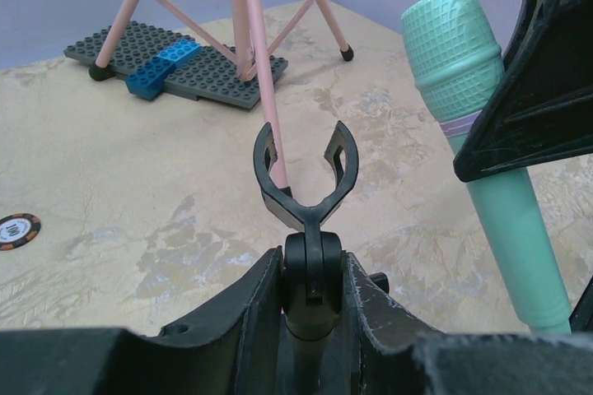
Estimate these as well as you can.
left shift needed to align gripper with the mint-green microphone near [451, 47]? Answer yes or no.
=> No.
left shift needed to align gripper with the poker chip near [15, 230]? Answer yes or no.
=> Yes.
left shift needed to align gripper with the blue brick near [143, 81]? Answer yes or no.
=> Yes.
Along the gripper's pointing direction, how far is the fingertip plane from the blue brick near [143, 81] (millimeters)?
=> Approx. 329 mm.
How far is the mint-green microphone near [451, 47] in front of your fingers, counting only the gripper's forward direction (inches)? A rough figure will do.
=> About 3 in along the axis.
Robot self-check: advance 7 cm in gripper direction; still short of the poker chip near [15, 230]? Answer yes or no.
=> Yes.
